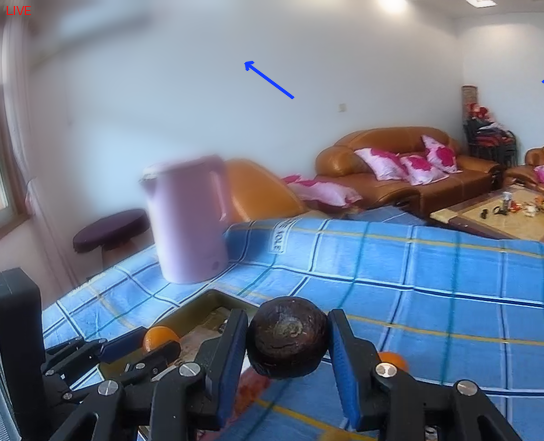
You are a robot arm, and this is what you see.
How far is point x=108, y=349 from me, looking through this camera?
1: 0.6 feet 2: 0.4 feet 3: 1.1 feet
1
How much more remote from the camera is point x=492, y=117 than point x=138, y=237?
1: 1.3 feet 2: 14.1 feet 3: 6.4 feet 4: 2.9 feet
4
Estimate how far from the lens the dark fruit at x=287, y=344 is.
0.3 feet
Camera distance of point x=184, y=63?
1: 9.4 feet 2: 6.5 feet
2
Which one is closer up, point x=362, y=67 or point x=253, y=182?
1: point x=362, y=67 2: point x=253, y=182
2
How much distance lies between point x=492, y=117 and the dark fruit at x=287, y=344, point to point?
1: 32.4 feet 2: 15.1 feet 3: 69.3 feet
2
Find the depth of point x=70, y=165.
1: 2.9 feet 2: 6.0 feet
2
